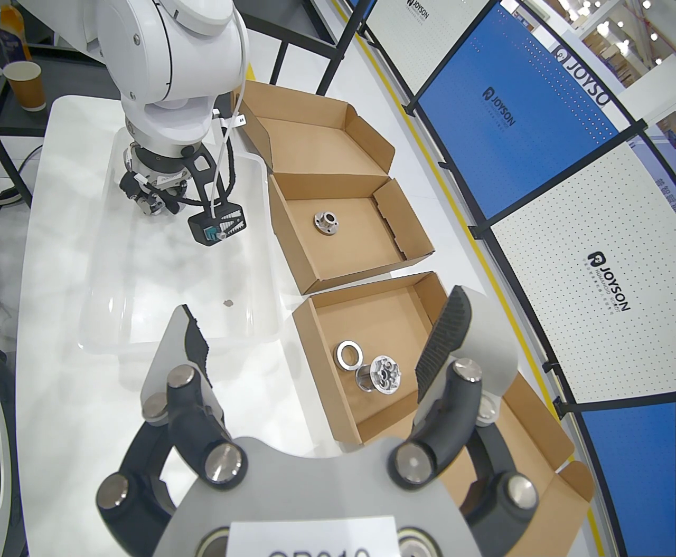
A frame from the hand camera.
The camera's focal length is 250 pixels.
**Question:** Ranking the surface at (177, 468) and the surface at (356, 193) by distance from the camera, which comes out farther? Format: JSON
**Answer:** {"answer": "surface at (356, 193)"}

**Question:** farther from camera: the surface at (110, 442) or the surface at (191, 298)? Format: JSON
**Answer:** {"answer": "surface at (191, 298)"}

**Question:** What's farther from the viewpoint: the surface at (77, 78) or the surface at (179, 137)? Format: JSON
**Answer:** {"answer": "surface at (77, 78)"}

